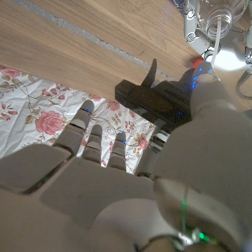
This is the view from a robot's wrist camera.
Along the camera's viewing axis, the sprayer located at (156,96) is five inches out.
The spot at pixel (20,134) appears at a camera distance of nineteen inches.
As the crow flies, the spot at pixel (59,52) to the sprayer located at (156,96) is sixteen inches.
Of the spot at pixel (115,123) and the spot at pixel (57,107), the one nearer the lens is the spot at pixel (57,107).
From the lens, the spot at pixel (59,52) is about eighteen inches away.
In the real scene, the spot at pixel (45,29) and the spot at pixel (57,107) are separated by ten inches, point to point.
